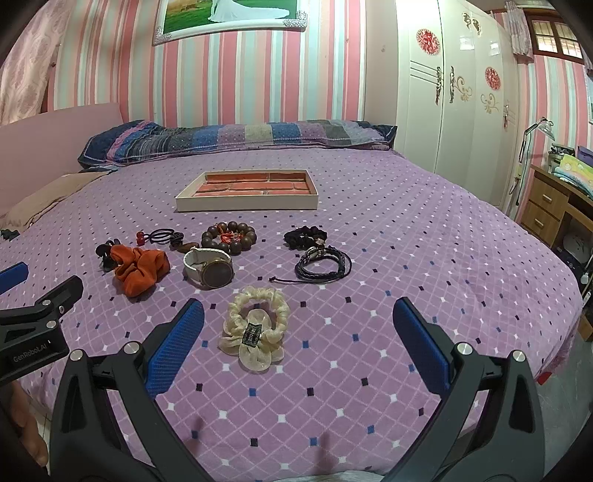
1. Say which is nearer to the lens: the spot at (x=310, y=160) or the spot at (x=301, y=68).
spot at (x=310, y=160)
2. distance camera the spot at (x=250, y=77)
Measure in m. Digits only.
1.56
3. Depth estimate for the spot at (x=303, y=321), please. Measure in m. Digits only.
0.24
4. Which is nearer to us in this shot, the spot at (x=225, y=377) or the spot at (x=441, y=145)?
spot at (x=225, y=377)
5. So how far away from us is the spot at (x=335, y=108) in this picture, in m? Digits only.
1.77
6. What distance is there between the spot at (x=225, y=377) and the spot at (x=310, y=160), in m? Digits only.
0.96
